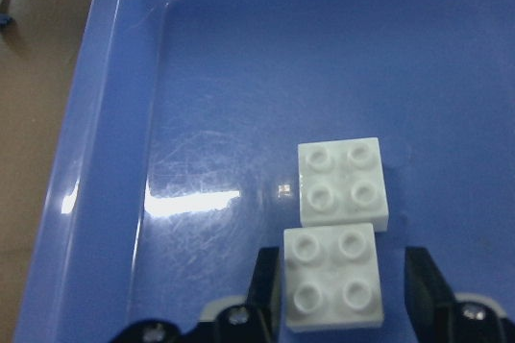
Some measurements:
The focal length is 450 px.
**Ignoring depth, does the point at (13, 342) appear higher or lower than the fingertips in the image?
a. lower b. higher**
a

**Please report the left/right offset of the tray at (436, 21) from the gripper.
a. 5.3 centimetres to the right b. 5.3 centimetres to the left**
a

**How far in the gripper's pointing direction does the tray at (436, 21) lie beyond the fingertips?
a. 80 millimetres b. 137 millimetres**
a

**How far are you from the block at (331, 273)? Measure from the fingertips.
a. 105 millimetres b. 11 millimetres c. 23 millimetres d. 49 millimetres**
b

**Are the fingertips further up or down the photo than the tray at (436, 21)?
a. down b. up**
a

